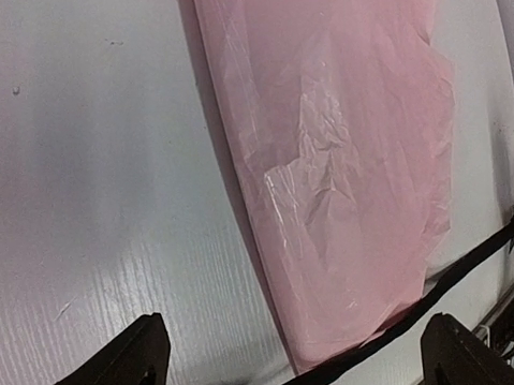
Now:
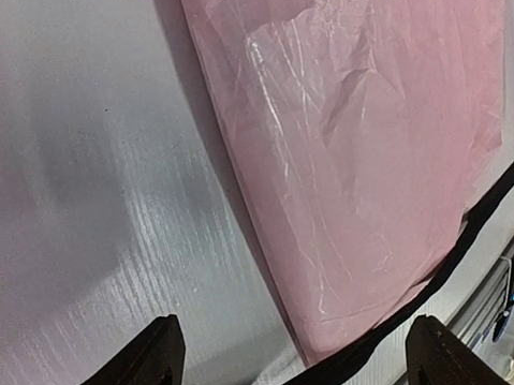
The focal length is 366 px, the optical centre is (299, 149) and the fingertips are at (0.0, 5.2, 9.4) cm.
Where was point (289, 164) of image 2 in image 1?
[286, 240]
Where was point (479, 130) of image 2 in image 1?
[429, 219]
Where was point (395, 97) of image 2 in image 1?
[349, 202]
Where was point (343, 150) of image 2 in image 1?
[318, 233]
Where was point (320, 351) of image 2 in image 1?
[307, 363]
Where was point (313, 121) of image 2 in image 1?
[300, 217]
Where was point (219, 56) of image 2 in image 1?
[250, 182]
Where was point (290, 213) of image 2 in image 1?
[287, 268]
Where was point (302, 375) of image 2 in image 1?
[292, 380]
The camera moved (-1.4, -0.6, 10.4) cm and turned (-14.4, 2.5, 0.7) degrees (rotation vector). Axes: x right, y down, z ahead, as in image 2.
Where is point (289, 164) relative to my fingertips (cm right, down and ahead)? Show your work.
Same point in image 1: (286, 240)
Lens distortion: small
With the camera's turn undone = (286, 240) rotated by (14.4, -2.5, -0.7) degrees = (271, 147)
Parallax in x = 271 - 289 = -18 px
Pixels from centre = 271 - 299 = -28 px
Depth = (focal length × move right - pixels from centre × move ahead) / parallax = (366 × (-1.4) - (-28) × 10.4) / (-18) = (-512.4 - (-291.2)) / (-18) = -221.2 / (-18) = 12.3 cm
Right of the camera = (x - centre x) × depth / focal length = (289 - 299) × 12.3 / 366 = -0.3 cm
Down from the camera = (y - centre y) × depth / focal length = (164 - 149) × 12.3 / 366 = 0.5 cm
From the fingertips = (right, down, depth) - fingertips = (-0.3, 0.5, 12.3) - (0.0, 5.2, 9.4) = (-0.3, -4.7, 2.9) cm
Between the fingers? no
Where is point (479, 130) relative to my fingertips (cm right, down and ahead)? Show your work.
Same point in image 1: (429, 219)
Lens distortion: too large to triangulate
Depth by eye ≈ 22.1 cm
Right of the camera ≈ 11.8 cm
Down from the camera ≈ -1.3 cm
From the fingertips = (right, down, depth) - fingertips = (11.8, -1.3, 22.1) - (0.0, 5.2, 9.4) = (11.8, -6.5, 12.7) cm
Between the fingers? no
